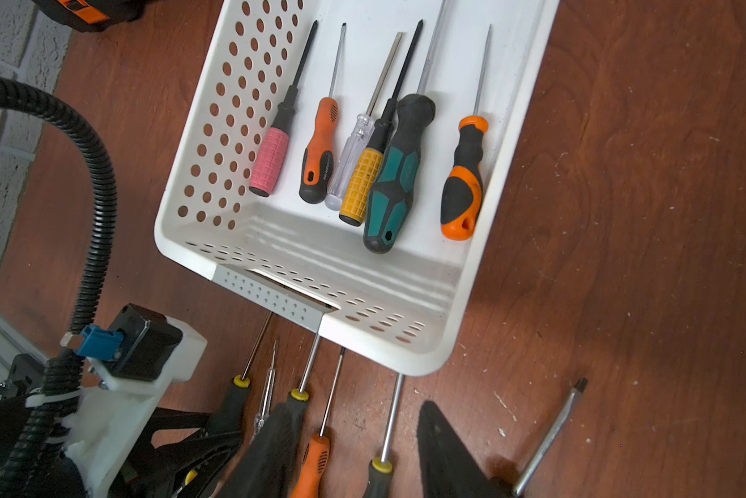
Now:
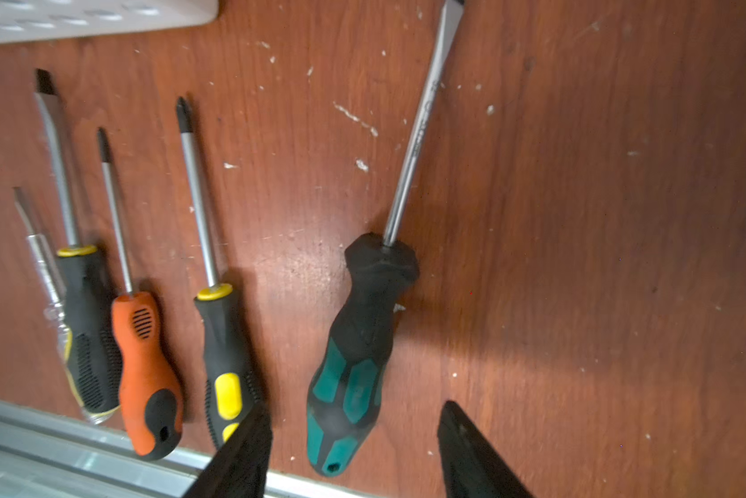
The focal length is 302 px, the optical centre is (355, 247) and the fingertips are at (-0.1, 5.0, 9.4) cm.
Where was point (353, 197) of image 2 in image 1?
[490, 449]
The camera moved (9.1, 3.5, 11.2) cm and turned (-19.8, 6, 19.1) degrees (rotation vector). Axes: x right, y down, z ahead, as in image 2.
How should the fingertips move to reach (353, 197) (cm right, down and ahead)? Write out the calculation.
Match in image 1: (490, 449)
Lens distortion: small
Corrected for the turn = (490, 449) rotated by (19.8, -6, -19.1) degrees = (473, 279)
Parallax in x = 473 - 353 = 120 px
Pixels from centre = 473 - 355 = 118 px
Depth = (focal length * move right - pixels from centre * move ahead) / parallax = (302 * 9.1 - 118 * 11.2) / 120 = (2748.2 - 1321.6) / 120 = 1426.6 / 120 = 11.9 cm
Right of the camera: about -0.1 cm
Down from the camera: about -1.8 cm
Offset = (right, down, depth) - fingertips = (-0.1, -1.8, 11.9) - (-0.1, 5.0, 9.4) = (0.0, -6.8, 2.5) cm
Between the fingers? no
